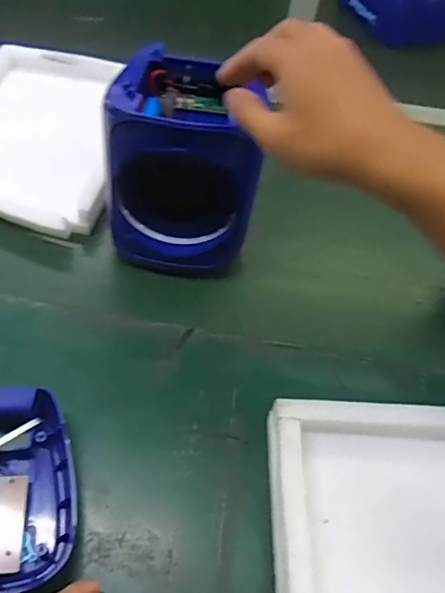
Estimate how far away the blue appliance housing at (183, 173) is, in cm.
60.5
